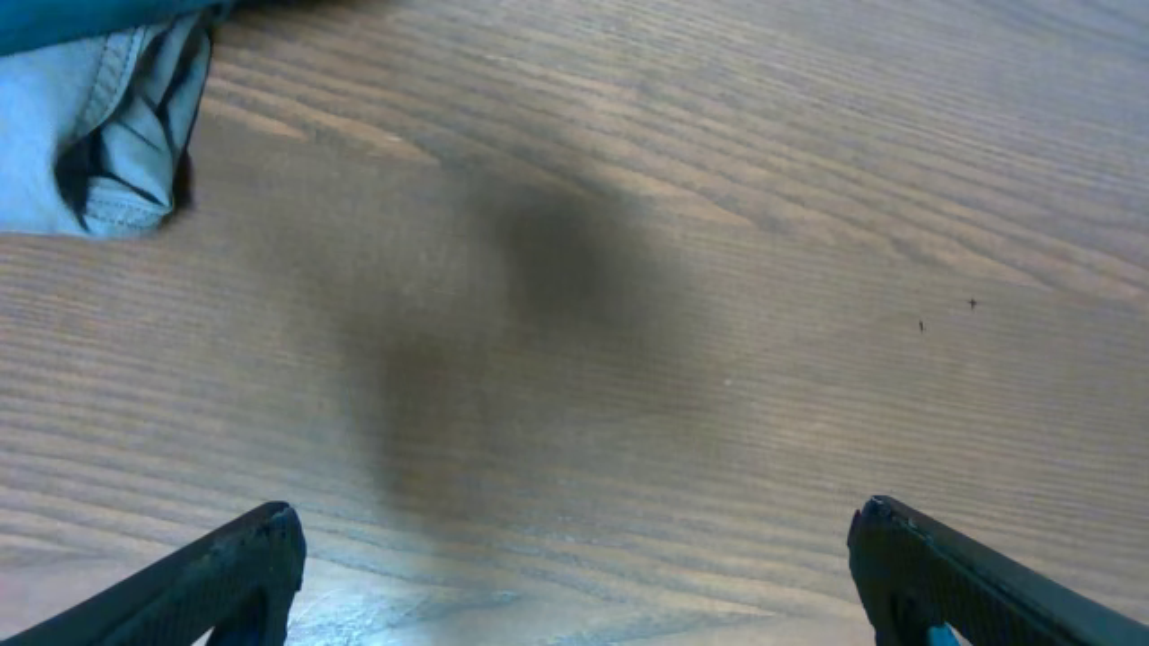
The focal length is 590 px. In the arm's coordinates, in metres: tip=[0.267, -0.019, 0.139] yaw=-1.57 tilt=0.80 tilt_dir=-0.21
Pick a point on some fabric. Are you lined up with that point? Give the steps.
Fabric: at (101, 90)
Going straight down, the gripper lands at: (495, 522)
Gap right in the picture ≈ -0.156 m
Gap up in the picture ≈ 0.148 m
Picture right, in the arm's axes = (cos(yaw), sin(yaw)) = (cos(-1.57), sin(-1.57)) = (0.001, -1.000)
Picture up, in the arm's axes = (-sin(yaw), cos(yaw)) = (1.000, 0.001)
Move = gap right × picture right + gap up × picture up = -0.156 × (0.001, -1.000) + 0.148 × (1.000, 0.001) = (0.148, 0.156) m
Target = tip + move = (0.267, -0.019) + (0.148, 0.156) = (0.415, 0.137) m
Distance to move = √(0.148² + 0.156²) = 0.215 m
Lined up (within 0.02 m)? 0.215 ≥ 0.02, so no
